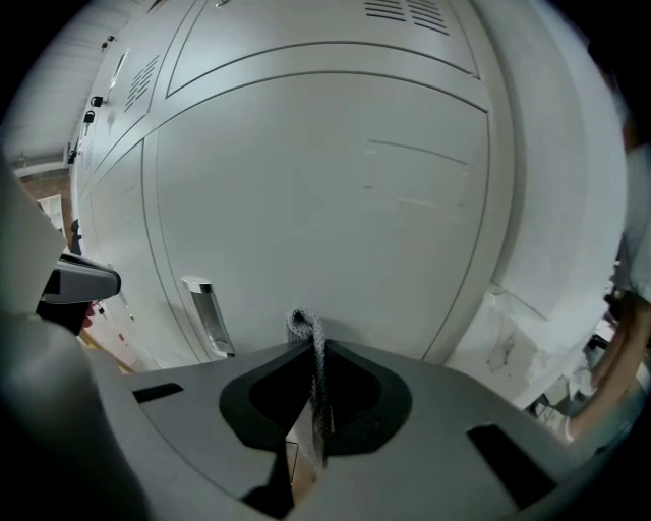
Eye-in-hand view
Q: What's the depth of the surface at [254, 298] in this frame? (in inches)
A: The camera is 4.5 in from the surface at [254, 298].
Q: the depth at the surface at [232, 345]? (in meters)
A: The camera is 0.142 m from the surface at [232, 345].
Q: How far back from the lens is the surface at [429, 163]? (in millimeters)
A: 69 mm.
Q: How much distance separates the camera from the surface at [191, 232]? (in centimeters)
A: Maybe 9.8 cm.
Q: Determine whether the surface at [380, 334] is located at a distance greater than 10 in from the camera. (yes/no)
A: no
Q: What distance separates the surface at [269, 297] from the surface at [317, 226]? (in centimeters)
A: Best guess: 6.6 cm.
